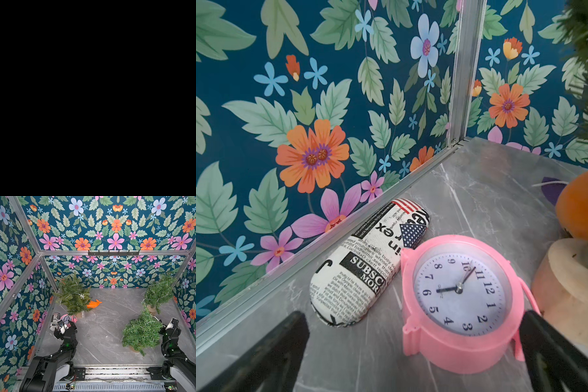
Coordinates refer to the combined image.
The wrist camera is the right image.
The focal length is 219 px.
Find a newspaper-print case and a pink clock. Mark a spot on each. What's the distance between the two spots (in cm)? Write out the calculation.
Newspaper-print case: at (365, 265), depth ≈ 21.3 cm
Pink clock: at (461, 298), depth ≈ 18.4 cm
Offset across the image ≈ 8.9 cm
Depth offset = 21.3 - 18.4 = 2.9 cm
Distance = √(offset across the image² + depth offset²) = √(8.9² + 2.9²) = 9.4 cm
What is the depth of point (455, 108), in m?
0.522
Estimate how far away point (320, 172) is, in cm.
30.3
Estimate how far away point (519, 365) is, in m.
0.179
